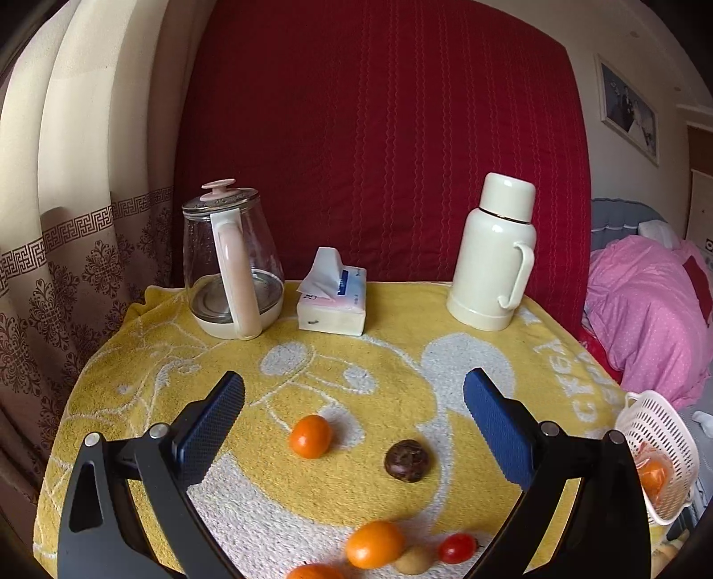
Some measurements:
If this image were mirrored left-to-right, would the tangerine near 311,435 then be to the right or left of the cream thermos near 497,254?
Answer:
Right
Is the statement that the dark brown round fruit near 407,460 outsizes the cream thermos near 497,254 in real life untrue?
Answer:
Yes
A case fits the cream thermos near 497,254 snugly. Would there be room to spare if the tangerine near 311,435 were put in it instead?
Answer:
Yes
Would the tissue pack near 332,301 fit inside a box that only just holds the tangerine near 311,435?
Answer:
No
With x counting up from the image's left edge, would assigning the cream thermos near 497,254's x to the tangerine near 311,435 by mistake give an x that is too small or too large?
Answer:
Too large
If you could just squeeze the tissue pack near 332,301 through an opening, would the dark brown round fruit near 407,460 make it through that same opening?
Answer:
Yes
